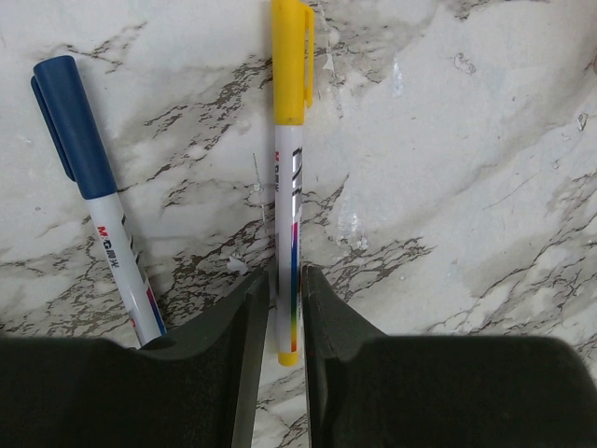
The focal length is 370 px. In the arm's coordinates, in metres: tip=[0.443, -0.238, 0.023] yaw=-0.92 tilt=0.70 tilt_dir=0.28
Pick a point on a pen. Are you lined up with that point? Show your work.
Pen: pixel (57, 84)
Where the gripper would land if lowered straight down: (284, 274)
Error right in the image ≈ -0.070 m
Error up in the image ≈ 0.068 m
Image right, in the arm's axes = (cos(yaw), sin(yaw)) = (cos(-0.92), sin(-0.92)) = (0.606, -0.796)
Image up, in the arm's axes = (-sin(yaw), cos(yaw)) = (0.796, 0.606)
Move = error right × image right + error up × image up = -0.070 × (0.606, -0.796) + 0.068 × (0.796, 0.606) = (0.012, 0.097) m
Goal = tip + move = (0.443, -0.238) + (0.012, 0.097) = (0.455, -0.141) m
Length of the move = √(0.012² + 0.097²) = 0.098 m
Lined up (within 0.02 m)? 0.098 ≥ 0.02, so no
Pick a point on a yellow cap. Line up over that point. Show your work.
Yellow cap: pixel (293, 18)
Where the gripper would land if lowered straight down: (284, 274)
Error right in the image ≈ 0.002 m
Error up in the image ≈ 0.092 m
Image right, in the arm's axes = (cos(yaw), sin(yaw)) = (cos(-0.92), sin(-0.92)) = (0.606, -0.796)
Image up, in the arm's axes = (-sin(yaw), cos(yaw)) = (0.796, 0.606)
Move = error right × image right + error up × image up = 0.002 × (0.606, -0.796) + 0.092 × (0.796, 0.606) = (0.074, 0.054) m
Goal = tip + move = (0.443, -0.238) + (0.074, 0.054) = (0.517, -0.184) m
Length of the move = √(0.074² + 0.054²) = 0.092 m
Lined up already (within 0.02 m)? 0.092 ≥ 0.02, so no
